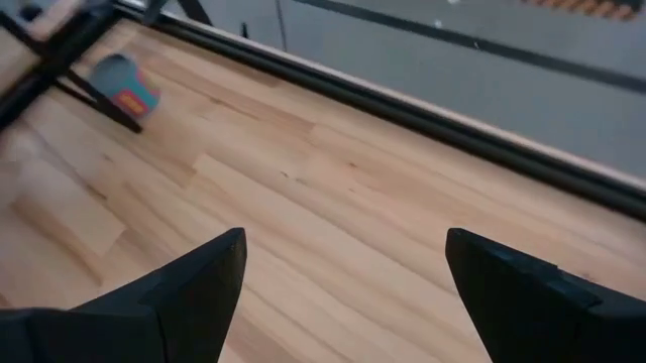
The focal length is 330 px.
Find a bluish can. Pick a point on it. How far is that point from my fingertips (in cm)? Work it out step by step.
Where the fingertips would meet: at (352, 240), depth ≈ 10.9 cm
Bluish can: at (117, 79), depth ≈ 39.8 cm
Ahead = object depth - fingertip depth = 39.8 - 10.9 = 28.9 cm
Right of the fingertips ≈ -25.8 cm
Down from the fingertips ≈ -14.7 cm
Straight-line distance = √(ahead² + right² + down²) = √(28.9² + (-25.8)² + (-14.7)²) = 41.4 cm
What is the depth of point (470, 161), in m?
0.33
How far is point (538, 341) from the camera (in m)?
0.07
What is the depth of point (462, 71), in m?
1.40
